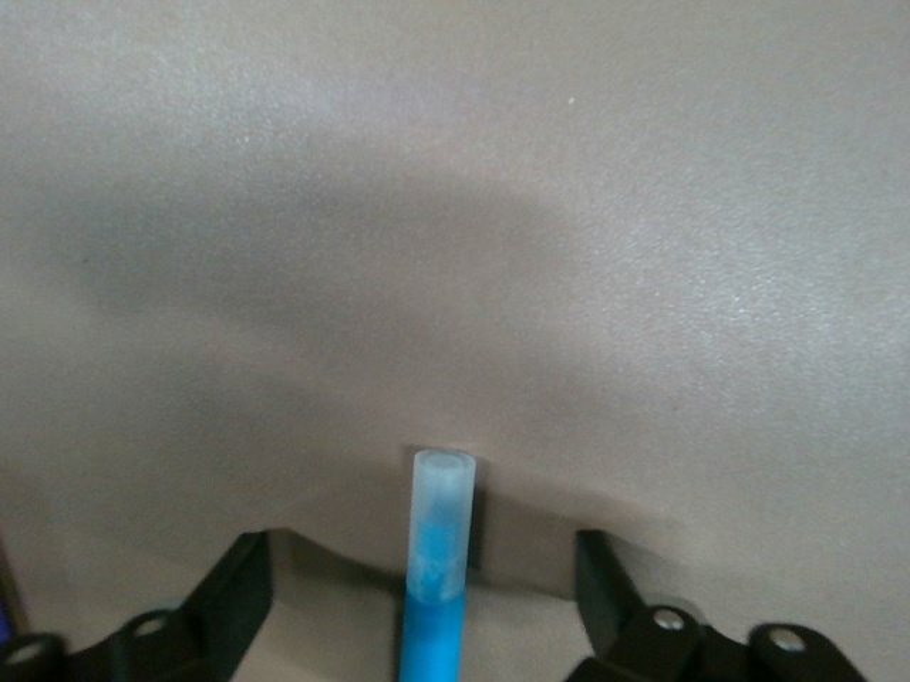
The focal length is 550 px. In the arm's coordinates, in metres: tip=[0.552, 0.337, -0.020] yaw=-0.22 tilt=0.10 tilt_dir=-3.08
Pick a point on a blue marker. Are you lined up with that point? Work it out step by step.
Blue marker: pixel (434, 570)
Spot straight below the gripper: (422, 543)
Error right in the image: about 0.007 m
Error up in the image: about 0.009 m (as if seen from straight overhead; perspective puts the point's pixel below the landing spot)
Image right, in the arm's axes = (cos(yaw), sin(yaw)) = (cos(-0.22), sin(-0.22)) = (0.976, -0.218)
Image up, in the arm's axes = (-sin(yaw), cos(yaw)) = (0.218, 0.976)
Move = error right * image right + error up * image up = 0.007 * (0.976, -0.218) + 0.009 * (0.218, 0.976) = (0.009, 0.007) m
Target = tip + move = (0.552, 0.337) + (0.009, 0.007) = (0.561, 0.344) m
Length of the move = sqrt(0.009^2 + 0.007^2) = 0.011 m
Lined up (within 0.02 m)? 0.011 < 0.02, so yes
